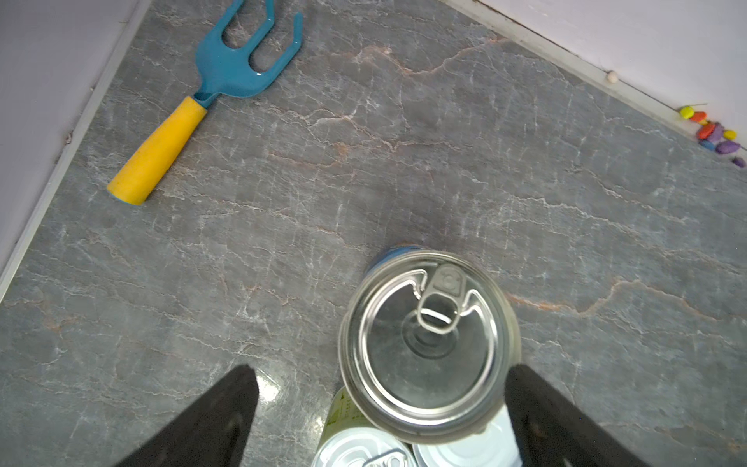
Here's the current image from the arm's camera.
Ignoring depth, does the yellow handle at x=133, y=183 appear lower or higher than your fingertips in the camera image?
higher

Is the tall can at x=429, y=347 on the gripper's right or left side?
right

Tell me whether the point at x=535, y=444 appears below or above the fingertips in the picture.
below

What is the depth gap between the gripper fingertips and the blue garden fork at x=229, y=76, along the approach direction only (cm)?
20.3

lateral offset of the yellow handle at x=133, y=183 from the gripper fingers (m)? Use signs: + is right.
-0.206

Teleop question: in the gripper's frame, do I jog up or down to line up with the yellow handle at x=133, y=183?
up

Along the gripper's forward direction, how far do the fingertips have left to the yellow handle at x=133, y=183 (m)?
0.152

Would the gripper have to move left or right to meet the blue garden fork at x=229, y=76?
left

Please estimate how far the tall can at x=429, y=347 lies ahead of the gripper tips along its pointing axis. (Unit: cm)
2.7

